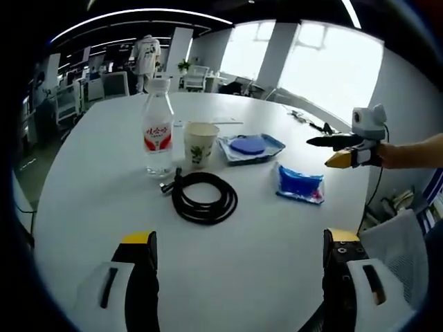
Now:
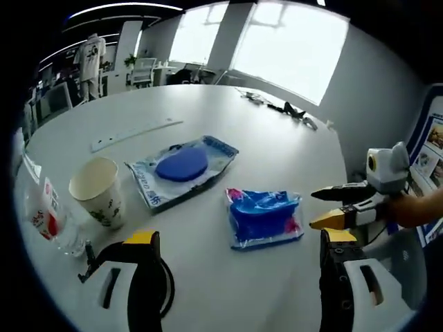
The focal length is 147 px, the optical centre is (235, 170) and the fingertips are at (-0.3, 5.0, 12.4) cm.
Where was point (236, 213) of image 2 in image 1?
[282, 174]
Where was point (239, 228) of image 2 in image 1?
[283, 184]
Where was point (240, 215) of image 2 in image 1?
[284, 176]
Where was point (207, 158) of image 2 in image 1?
[264, 146]
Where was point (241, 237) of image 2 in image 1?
[284, 189]
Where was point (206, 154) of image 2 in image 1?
[264, 143]
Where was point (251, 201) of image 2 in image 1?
[291, 173]
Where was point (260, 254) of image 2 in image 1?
[294, 203]
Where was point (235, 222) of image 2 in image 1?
[280, 180]
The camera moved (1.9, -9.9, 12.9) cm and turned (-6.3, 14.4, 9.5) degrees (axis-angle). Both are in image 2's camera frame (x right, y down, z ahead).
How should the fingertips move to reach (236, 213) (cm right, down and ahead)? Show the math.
Same point in image 1: (282, 174)
Lens distortion: small
Without the rotation = (282, 174) rotated by (6.3, -14.4, -9.5) degrees = (243, 153)
Shift in y = 153 - 213 = -60 px
Pixels from centre = 153 - 170 = -17 px
Depth = (focal length * move down - pixels from centre * move ahead) / shift = (147 * (-9.9) - (-17) * 12.9) / (-60) = (-1455.3 - (-219.3)) / (-60) = -1236 / (-60) = 20.6 cm
Right of the camera ~ 0.2 cm
Down from the camera ~ 6.2 cm
Offset = (right, down, depth) - fingertips = (0.2, 6.2, 20.6) - (-0.3, 5.0, 12.4) = (0.5, 1.2, 8.2) cm
Between the fingers? no
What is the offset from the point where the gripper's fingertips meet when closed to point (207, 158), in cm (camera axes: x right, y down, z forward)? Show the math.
Same point in image 1: (264, 146)
Lens distortion: small
Without the rotation = (264, 146) rotated by (6.3, -14.4, -9.5) degrees = (221, 128)
Shift in y = 128 - 158 = -30 px
Pixels from centre = 128 - 170 = -42 px
Depth = (focal length * move down - pixels from centre * move ahead) / shift = (147 * (-9.9) - (-42) * 12.9) / (-30) = (-1455.3 - (-541.8)) / (-30) = -913.5 / (-30) = 30.4 cm
Right of the camera ~ -6.0 cm
Down from the camera ~ -2.5 cm
Offset = (right, down, depth) - fingertips = (-6.0, -2.5, 30.4) - (-0.3, 5.0, 12.4) = (-5.7, -7.5, 18.0) cm
Between the fingers? no
